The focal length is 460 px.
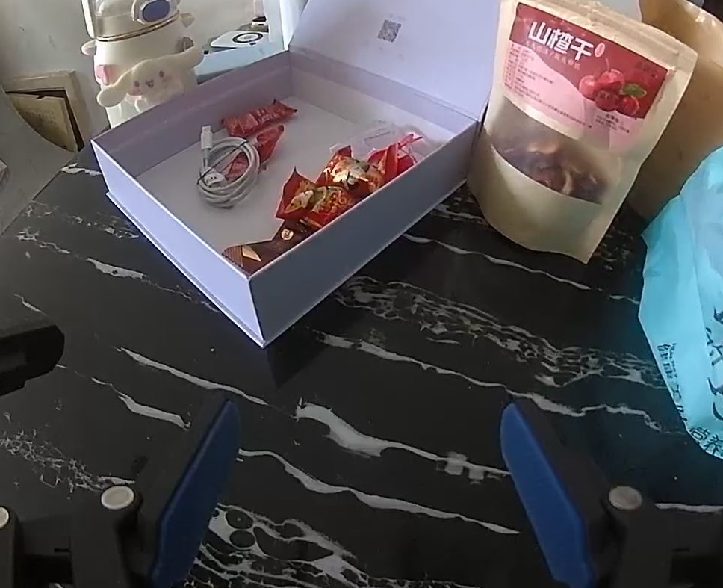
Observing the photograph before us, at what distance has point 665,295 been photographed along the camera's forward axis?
0.244 m

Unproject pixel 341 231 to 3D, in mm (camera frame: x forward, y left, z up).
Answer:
(254, 11, 34)

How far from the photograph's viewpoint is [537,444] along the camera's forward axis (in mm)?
92

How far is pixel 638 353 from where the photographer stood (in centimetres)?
25.8

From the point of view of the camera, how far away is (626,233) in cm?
32.9

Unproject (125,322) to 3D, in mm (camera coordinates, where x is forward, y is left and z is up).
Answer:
(266, 150, -19)

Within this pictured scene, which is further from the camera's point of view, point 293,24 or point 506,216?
point 293,24

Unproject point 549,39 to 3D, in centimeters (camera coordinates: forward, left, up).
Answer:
(23.2, -11.4, 15.4)

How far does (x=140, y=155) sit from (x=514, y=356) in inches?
12.89

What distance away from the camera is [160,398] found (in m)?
0.235

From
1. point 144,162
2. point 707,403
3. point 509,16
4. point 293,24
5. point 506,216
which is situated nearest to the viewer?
point 707,403

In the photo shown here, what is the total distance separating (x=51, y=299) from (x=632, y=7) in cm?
47.6

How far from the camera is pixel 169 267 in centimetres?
29.4

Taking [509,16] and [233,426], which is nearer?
[233,426]

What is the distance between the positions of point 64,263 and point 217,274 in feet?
0.510

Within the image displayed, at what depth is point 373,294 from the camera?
28.5 centimetres

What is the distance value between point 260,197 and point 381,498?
230 mm

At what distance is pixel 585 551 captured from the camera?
0.209 ft

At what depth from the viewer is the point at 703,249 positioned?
18.4 cm

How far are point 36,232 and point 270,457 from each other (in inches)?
11.18

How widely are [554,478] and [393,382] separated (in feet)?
0.551

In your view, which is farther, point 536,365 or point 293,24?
point 293,24

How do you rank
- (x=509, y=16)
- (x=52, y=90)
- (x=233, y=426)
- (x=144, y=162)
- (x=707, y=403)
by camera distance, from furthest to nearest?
(x=52, y=90) → (x=144, y=162) → (x=509, y=16) → (x=707, y=403) → (x=233, y=426)
